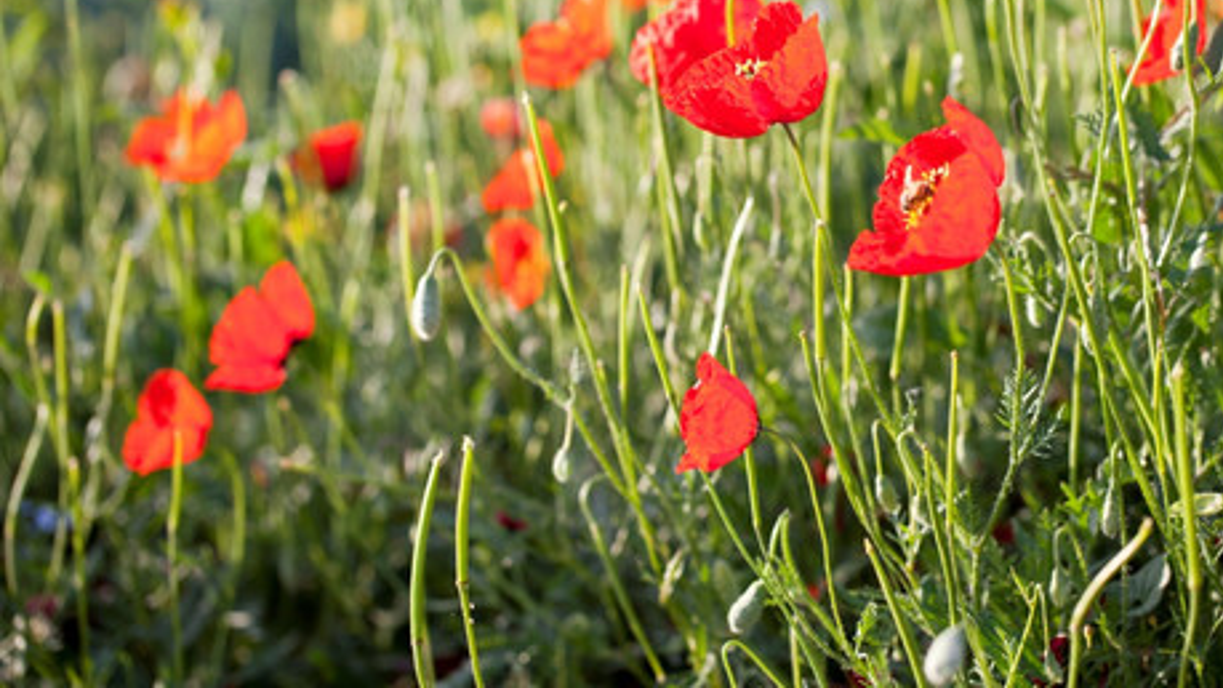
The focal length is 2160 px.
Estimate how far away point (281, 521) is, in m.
0.985
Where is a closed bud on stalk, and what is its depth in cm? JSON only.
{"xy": [427, 305], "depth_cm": 72.3}
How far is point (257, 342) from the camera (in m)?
0.871
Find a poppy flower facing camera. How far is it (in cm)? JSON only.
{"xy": [936, 201], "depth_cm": 64.7}
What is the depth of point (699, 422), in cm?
67.8
